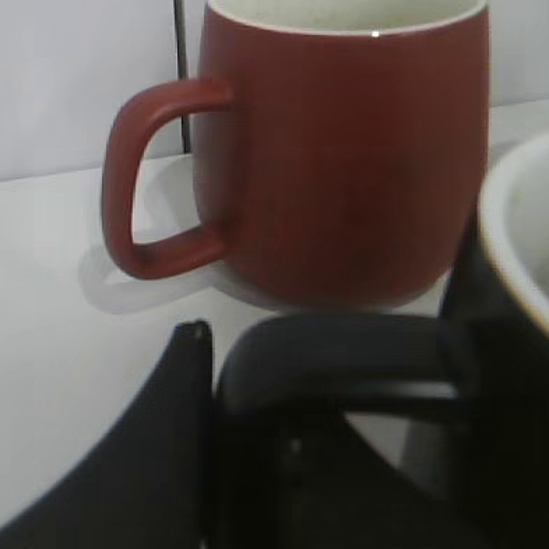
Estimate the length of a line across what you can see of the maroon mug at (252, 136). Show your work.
Actual size ≈ 10.7 cm
Endpoints: (109, 136), (488, 136)
Apparent size = 488 - 109 = 379 px
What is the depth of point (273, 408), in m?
0.09
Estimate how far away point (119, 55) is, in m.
0.27
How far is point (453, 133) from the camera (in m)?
0.18
